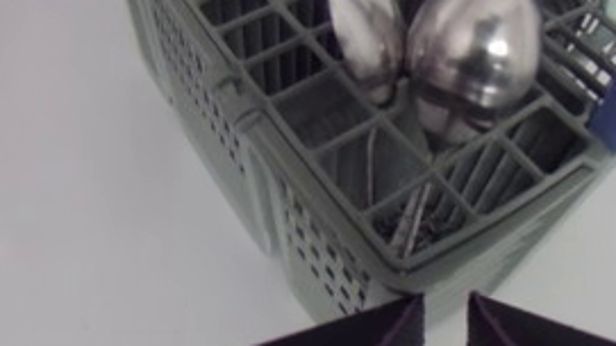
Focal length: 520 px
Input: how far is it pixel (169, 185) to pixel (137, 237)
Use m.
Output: 0.030m.
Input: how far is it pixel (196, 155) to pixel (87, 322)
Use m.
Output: 0.095m.
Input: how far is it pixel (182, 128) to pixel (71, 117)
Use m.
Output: 0.070m.
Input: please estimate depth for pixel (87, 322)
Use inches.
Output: 8.2in.
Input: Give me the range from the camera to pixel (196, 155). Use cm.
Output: 25.1cm.
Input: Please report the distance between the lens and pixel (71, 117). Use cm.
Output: 26.5cm.
